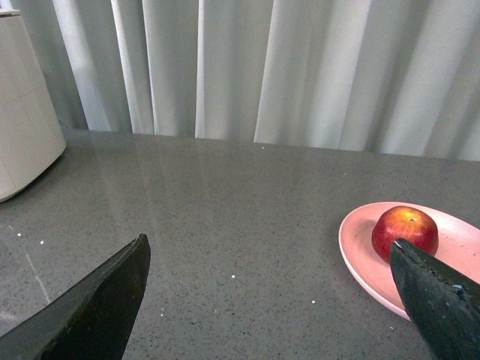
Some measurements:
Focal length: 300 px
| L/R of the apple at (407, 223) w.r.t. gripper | right |
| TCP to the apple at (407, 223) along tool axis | 22 centimetres |
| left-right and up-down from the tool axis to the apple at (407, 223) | 20 centimetres to the right, 16 centimetres down |
